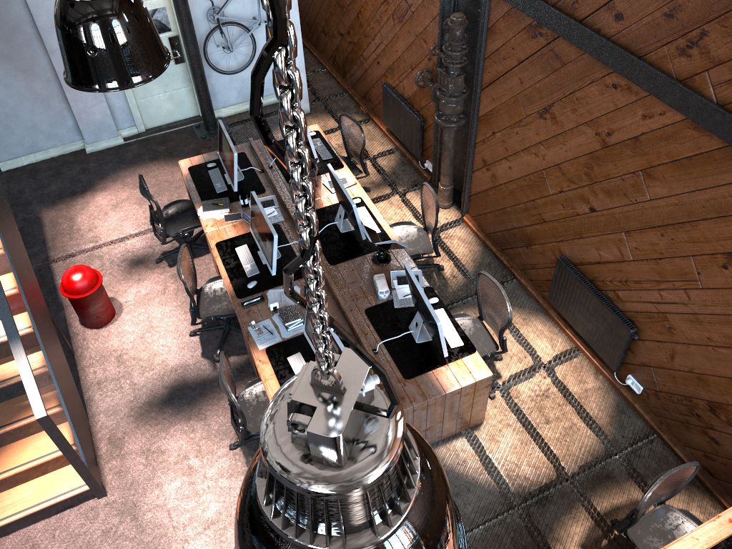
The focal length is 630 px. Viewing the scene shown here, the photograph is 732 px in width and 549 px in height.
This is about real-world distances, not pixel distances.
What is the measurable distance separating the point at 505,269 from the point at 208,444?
11.9 feet

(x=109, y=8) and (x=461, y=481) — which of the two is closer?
(x=109, y=8)

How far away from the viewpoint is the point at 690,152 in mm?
4273

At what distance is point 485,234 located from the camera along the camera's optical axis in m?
7.29

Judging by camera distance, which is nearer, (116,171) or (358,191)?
(358,191)

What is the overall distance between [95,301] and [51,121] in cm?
350

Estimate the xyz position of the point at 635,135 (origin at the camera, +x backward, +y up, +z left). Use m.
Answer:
(-4.68, 1.03, -1.99)

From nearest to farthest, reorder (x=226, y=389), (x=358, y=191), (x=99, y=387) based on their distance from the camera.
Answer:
(x=226, y=389) < (x=99, y=387) < (x=358, y=191)

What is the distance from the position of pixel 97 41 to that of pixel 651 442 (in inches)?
206

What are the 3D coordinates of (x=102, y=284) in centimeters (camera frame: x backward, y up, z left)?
(-707, -11, 294)

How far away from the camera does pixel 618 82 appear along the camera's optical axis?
4653 millimetres

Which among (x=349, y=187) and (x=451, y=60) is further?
(x=349, y=187)

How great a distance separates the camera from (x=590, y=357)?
20.0ft

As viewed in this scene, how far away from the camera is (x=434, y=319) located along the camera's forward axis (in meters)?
4.90

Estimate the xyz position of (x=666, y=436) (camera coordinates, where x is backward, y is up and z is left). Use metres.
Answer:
(-5.48, -1.40, -2.60)

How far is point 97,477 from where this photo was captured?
537 centimetres

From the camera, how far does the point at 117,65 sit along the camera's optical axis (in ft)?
8.23

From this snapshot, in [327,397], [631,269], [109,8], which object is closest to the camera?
[327,397]

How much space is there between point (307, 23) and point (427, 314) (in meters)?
7.22

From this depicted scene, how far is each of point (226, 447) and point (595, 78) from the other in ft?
14.2

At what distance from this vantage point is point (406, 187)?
26.5ft

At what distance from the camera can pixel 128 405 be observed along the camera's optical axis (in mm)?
5954

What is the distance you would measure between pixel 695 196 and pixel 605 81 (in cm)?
110
